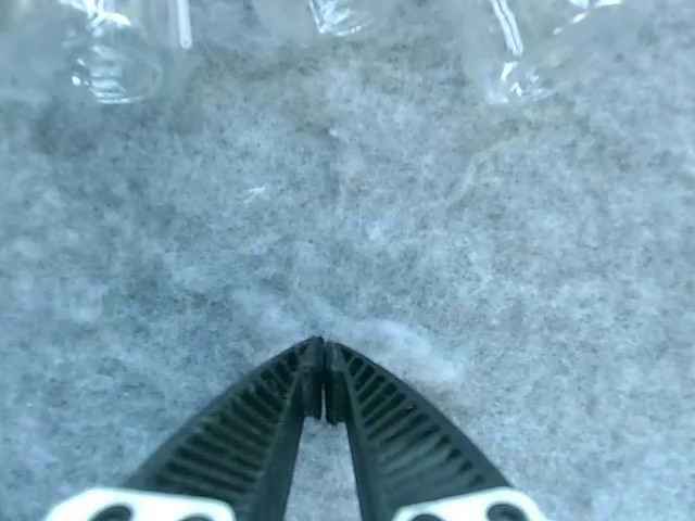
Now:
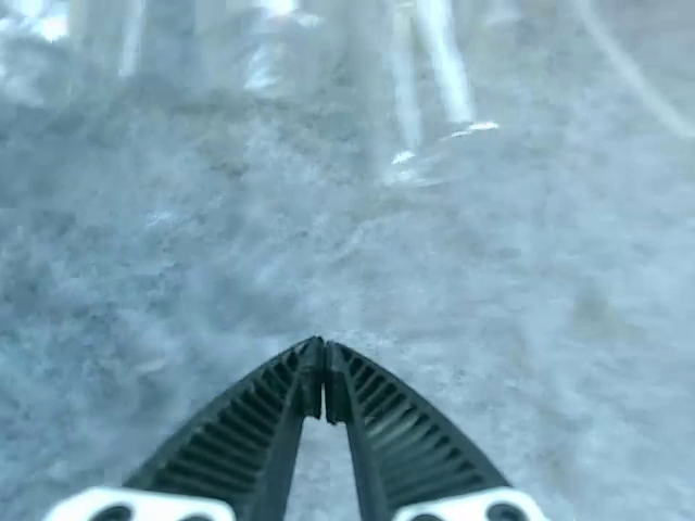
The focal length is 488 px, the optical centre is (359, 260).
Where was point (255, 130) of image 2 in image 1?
[334, 79]
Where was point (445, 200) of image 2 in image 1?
[572, 108]
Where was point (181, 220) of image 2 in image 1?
[278, 191]
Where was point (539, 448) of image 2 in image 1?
out of view
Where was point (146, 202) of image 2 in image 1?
[240, 178]
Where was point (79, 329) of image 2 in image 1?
[201, 316]
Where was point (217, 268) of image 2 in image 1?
[323, 235]
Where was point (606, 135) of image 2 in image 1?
out of view
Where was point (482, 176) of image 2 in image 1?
[615, 69]
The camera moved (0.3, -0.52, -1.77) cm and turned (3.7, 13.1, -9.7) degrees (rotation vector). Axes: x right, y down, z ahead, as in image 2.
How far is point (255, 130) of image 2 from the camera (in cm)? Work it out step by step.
In image 1: (334, 79)
Lens distortion: small
Without the rotation = (334, 79) rotated by (-3.7, -13.1, 9.7) degrees = (250, 98)
Shift in y = 98 - 130 = -32 px
Pixels from centre = 98 - 260 = -162 px
Depth = (focal length * move down - pixels from centre * move ahead) / shift = (488 * (-0.52) - (-162) * (-1.77)) / (-32) = (-253.76 - 286.74) / (-32) = -540.5 / (-32) = 16.9 cm
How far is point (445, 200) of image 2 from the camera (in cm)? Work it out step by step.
In image 1: (572, 108)
Lens distortion: small
Without the rotation = (572, 108) rotated by (-3.7, -13.1, 9.7) degrees = (465, 177)
Shift in y = 177 - 200 = -23 px
Pixels from centre = 177 - 260 = -83 px
Depth = (focal length * move down - pixels from centre * move ahead) / shift = (488 * (-0.52) - (-83) * (-1.77)) / (-23) = (-253.76 - 146.91) / (-23) = -400.67 / (-23) = 17.4 cm
